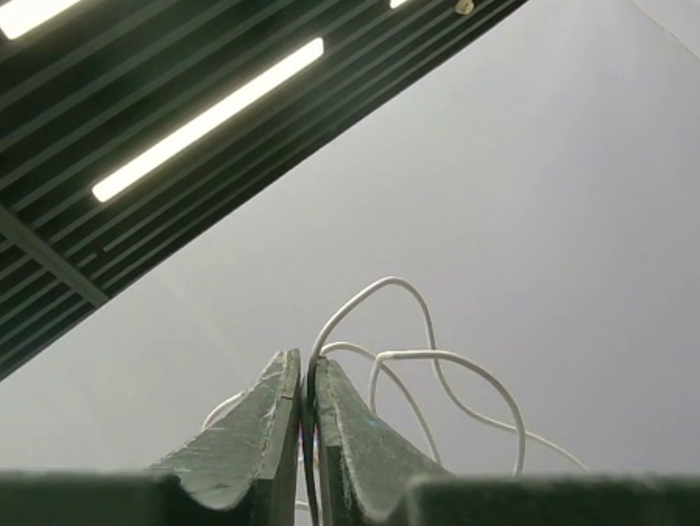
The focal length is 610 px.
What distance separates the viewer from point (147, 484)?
0.04 m

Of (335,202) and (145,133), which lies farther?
(145,133)

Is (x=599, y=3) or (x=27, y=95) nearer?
(x=599, y=3)

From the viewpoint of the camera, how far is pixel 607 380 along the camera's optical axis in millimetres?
780

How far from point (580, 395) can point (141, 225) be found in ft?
7.88

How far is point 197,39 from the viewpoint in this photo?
223.8 centimetres

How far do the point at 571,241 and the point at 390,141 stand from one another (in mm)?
285

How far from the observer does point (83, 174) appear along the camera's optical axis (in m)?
2.31

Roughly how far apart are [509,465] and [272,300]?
0.36m

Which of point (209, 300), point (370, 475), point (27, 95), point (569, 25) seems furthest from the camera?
point (27, 95)

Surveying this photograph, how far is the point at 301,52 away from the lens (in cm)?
267.1

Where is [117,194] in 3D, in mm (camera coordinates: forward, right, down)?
(2486, -960, -283)

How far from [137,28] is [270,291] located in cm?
160.0

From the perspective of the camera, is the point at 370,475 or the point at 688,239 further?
the point at 688,239

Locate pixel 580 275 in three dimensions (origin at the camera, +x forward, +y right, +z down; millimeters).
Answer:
(827, 305, 17)

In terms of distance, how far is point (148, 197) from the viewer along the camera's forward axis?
2.66m

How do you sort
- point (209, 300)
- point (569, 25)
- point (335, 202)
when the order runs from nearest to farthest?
point (209, 300) → point (335, 202) → point (569, 25)

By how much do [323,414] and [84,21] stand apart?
2076 millimetres

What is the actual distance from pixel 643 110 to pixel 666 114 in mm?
34

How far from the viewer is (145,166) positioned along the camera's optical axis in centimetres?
247.5

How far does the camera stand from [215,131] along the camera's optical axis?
8.857 feet

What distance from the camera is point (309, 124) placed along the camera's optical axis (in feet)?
10.42

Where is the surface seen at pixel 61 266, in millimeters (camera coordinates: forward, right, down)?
(2523, -1225, 13)
